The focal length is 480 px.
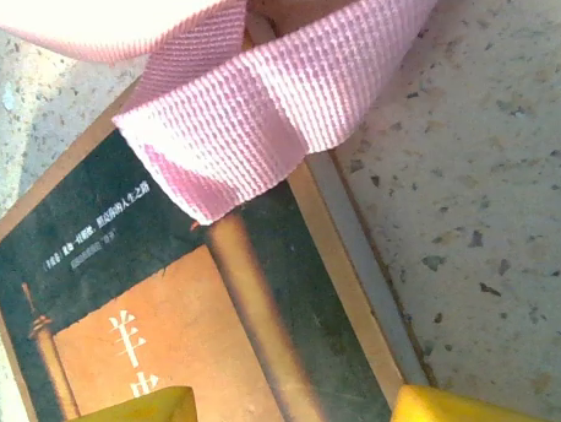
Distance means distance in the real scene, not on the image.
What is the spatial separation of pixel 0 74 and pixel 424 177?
0.17 meters

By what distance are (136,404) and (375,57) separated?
0.236ft

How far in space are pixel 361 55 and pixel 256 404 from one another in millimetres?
76

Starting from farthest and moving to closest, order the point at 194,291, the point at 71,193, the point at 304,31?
the point at 71,193 > the point at 194,291 > the point at 304,31

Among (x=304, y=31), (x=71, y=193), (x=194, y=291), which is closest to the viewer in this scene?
(x=304, y=31)

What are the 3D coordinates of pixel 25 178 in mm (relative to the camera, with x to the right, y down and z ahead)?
(-96, -12, 183)

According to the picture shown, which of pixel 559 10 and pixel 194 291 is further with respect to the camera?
pixel 194 291

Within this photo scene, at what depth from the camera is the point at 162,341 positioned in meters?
0.12

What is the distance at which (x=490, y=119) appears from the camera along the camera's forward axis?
0.294 feet

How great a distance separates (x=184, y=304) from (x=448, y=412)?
66 millimetres

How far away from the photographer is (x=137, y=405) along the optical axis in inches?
3.20

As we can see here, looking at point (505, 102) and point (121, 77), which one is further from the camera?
point (121, 77)

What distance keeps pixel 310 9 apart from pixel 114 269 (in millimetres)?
84

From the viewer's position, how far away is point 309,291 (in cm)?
9.6

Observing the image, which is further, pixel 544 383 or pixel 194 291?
pixel 194 291

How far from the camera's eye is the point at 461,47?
0.09m

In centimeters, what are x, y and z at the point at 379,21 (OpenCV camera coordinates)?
(1.6, -3.0, 7.7)

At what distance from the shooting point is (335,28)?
77 millimetres

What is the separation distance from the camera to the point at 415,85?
0.10 metres

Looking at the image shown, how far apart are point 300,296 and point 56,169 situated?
0.288ft

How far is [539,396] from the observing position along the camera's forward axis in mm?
87

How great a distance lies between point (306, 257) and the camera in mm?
96

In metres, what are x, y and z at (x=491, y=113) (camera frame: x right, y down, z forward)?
(0.040, -0.018, 0.089)
